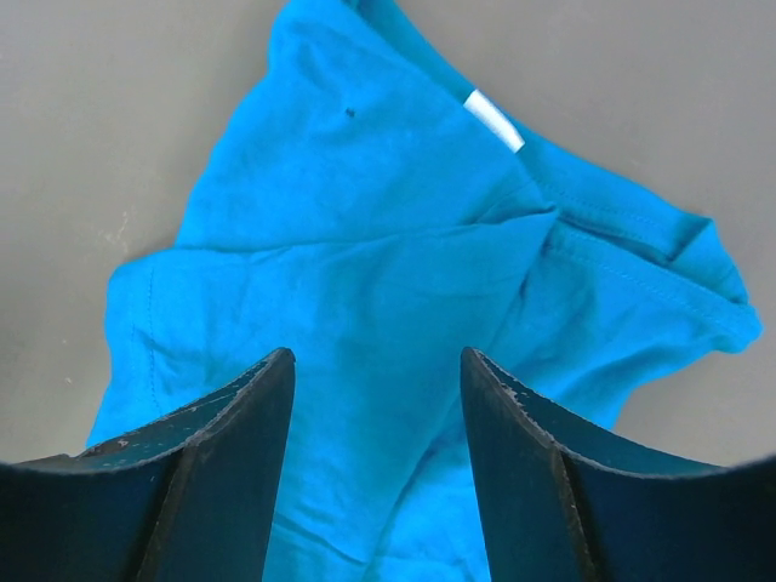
Input: Quick one: lateral offset from the jaws to the white label, in m? No need to be exact.
Output: 0.03 right
Input: Ignoring left-right and up-down, how far ahead of the fingers along the tool axis is the fabric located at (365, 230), in m? No need to be exact. Digits only.
Output: 0.04
Input: Please estimate how far the white label lies ahead of the gripper tips along its pointing axis. Use m. No need to be exact. Digits only.
Output: 0.07
